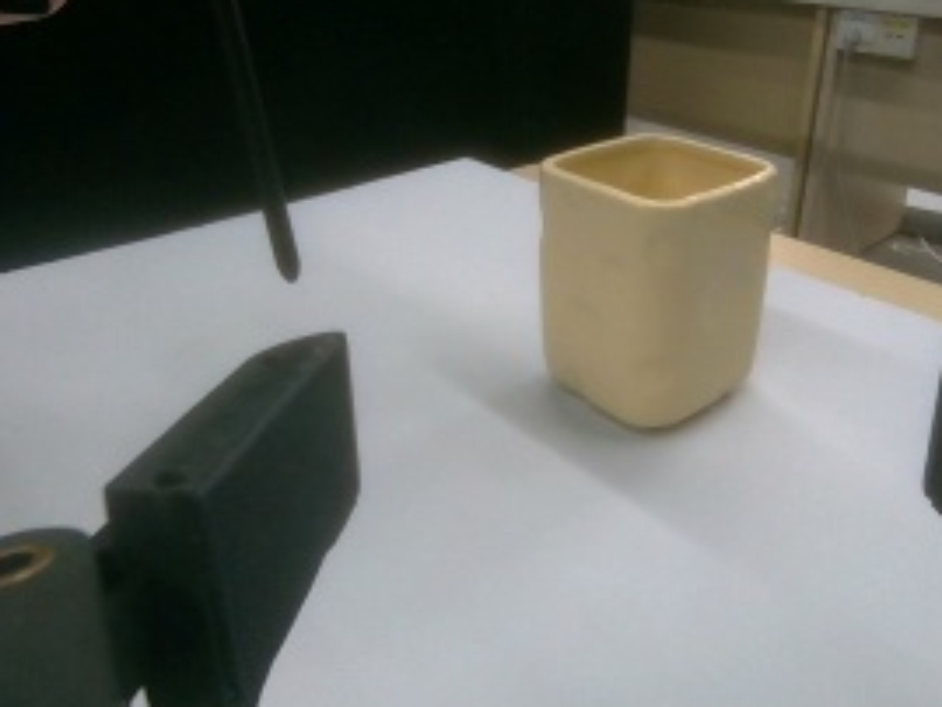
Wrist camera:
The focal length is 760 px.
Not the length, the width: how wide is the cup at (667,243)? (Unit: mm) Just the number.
97

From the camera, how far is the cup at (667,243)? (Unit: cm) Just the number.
29.2

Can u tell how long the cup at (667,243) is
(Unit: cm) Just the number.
13.8

